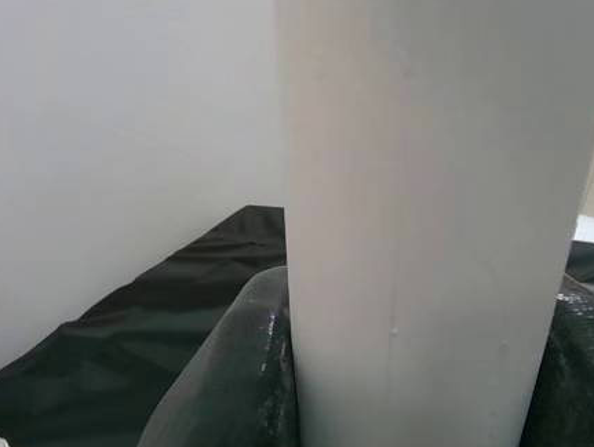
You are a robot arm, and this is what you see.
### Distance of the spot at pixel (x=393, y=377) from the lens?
61 mm.

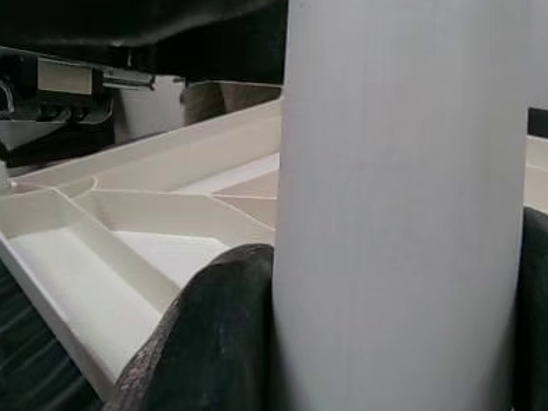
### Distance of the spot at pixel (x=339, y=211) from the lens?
68 mm.

